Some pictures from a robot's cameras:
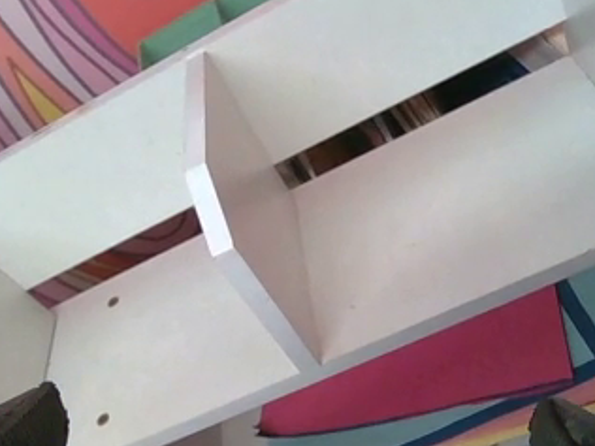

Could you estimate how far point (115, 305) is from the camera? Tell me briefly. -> The distance between the lens and point (115, 305) is 478 millimetres.
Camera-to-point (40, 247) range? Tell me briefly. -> In camera coordinates, point (40, 247) has a depth of 467 millimetres.
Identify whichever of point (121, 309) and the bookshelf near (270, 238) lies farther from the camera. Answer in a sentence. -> Between point (121, 309) and the bookshelf near (270, 238), the greater distance from the camera belongs to point (121, 309).
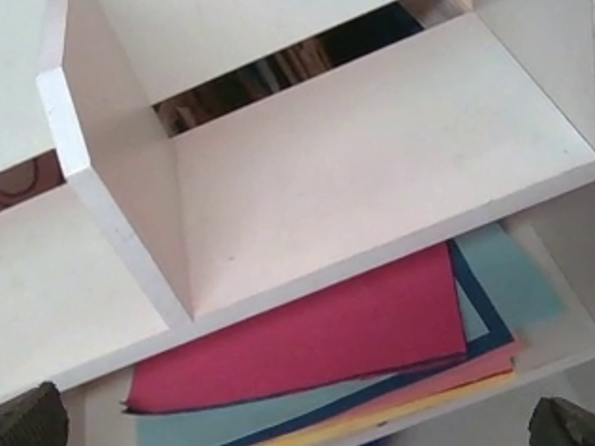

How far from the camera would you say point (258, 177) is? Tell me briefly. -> From the lens, point (258, 177) is about 379 millimetres away.
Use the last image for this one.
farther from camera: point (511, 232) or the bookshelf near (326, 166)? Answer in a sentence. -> Of the two, point (511, 232) and the bookshelf near (326, 166), the farther is point (511, 232).
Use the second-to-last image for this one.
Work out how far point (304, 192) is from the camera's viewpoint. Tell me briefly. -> The range from the camera to point (304, 192) is 467 millimetres.
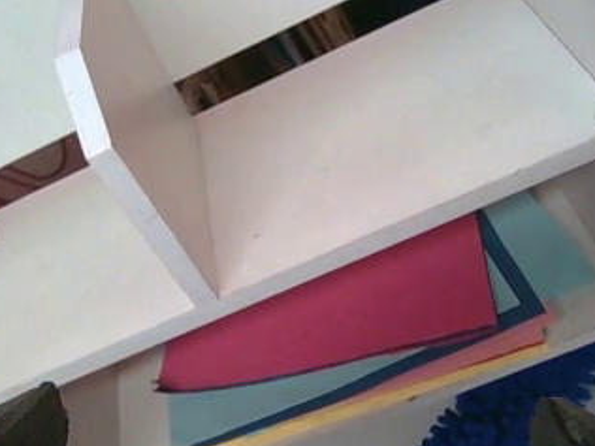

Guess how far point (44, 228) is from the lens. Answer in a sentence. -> In this image, the depth of point (44, 228) is roughly 415 millimetres.
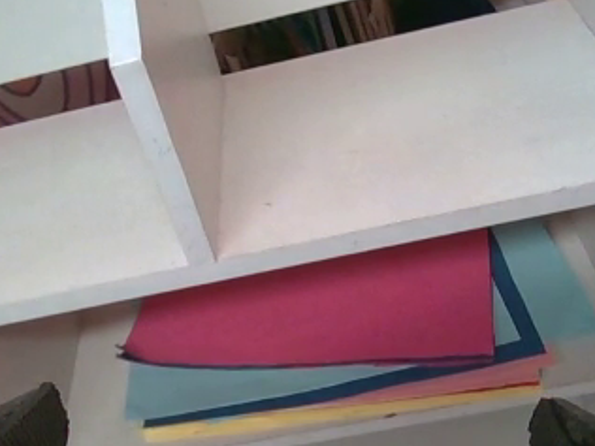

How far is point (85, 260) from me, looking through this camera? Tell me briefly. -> Along the camera's viewing axis, point (85, 260) is 315 millimetres out.
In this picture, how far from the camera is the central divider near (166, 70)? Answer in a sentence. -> The photo places the central divider near (166, 70) at a depth of 276 millimetres.
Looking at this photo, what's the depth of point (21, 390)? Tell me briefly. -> Point (21, 390) lies at roughly 374 millimetres from the camera.
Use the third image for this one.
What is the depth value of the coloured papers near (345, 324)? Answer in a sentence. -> The photo places the coloured papers near (345, 324) at a depth of 434 millimetres.
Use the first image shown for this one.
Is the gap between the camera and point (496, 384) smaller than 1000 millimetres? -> yes
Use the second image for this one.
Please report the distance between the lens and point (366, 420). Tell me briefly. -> Point (366, 420) has a depth from the camera of 398 millimetres.
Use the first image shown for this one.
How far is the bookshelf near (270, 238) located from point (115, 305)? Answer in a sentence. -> The distance of the bookshelf near (270, 238) from point (115, 305) is about 155 millimetres.
